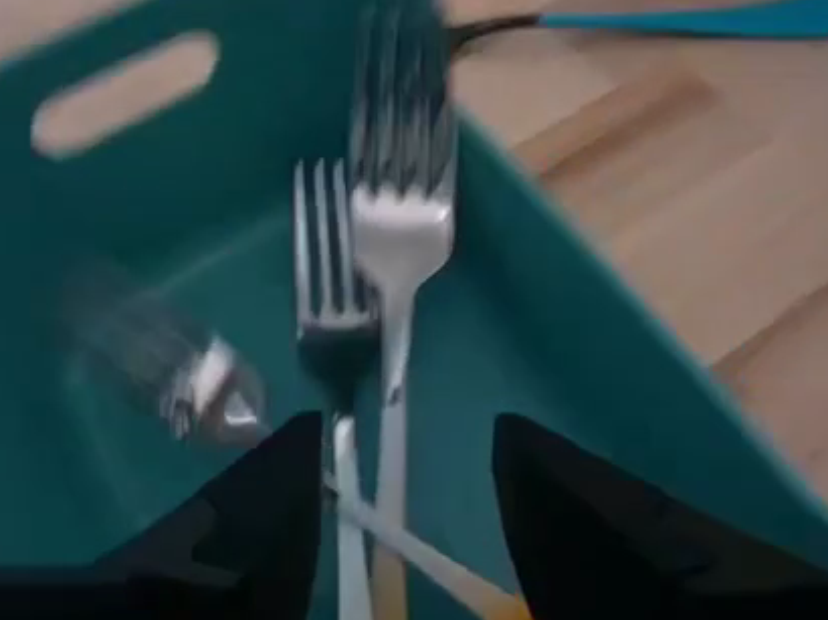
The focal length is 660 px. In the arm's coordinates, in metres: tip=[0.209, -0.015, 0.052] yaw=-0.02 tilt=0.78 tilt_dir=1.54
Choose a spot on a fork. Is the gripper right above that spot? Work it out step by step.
Fork: pixel (338, 318)
Going straight down, the gripper lands at: (399, 499)
Error right in the picture ~ -0.015 m
Error up in the picture ~ 0.046 m
Picture right, in the arm's axes = (cos(yaw), sin(yaw)) = (cos(-0.02), sin(-0.02)) = (1.000, -0.020)
Picture up, in the arm's axes = (-sin(yaw), cos(yaw)) = (0.020, 1.000)
Move = error right * picture right + error up * picture up = -0.015 * (1.000, -0.020) + 0.046 * (0.020, 1.000) = (-0.014, 0.046) m
New position = tip + move = (0.209, -0.015) + (-0.014, 0.046) = (0.195, 0.031) m
Distance to move = sqrt((-0.014)**2 + 0.046**2) = 0.048 m
Lined up (within 0.02 m)? 0.048 >= 0.02, so no
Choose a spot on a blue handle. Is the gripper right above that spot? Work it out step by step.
Blue handle: pixel (812, 15)
Going straight down, the gripper lands at: (399, 499)
Error right in the picture ~ 0.153 m
Error up in the picture ~ 0.171 m
Picture right, in the arm's axes = (cos(yaw), sin(yaw)) = (cos(-0.02), sin(-0.02)) = (1.000, -0.020)
Picture up, in the arm's axes = (-sin(yaw), cos(yaw)) = (0.020, 1.000)
Move = error right * picture right + error up * picture up = 0.153 * (1.000, -0.020) + 0.171 * (0.020, 1.000) = (0.156, 0.168) m
New position = tip + move = (0.209, -0.015) + (0.156, 0.168) = (0.365, 0.153) m
Distance to move = sqrt(0.156**2 + 0.168**2) = 0.229 m
Lined up (within 0.02 m)? 0.229 >= 0.02, so no
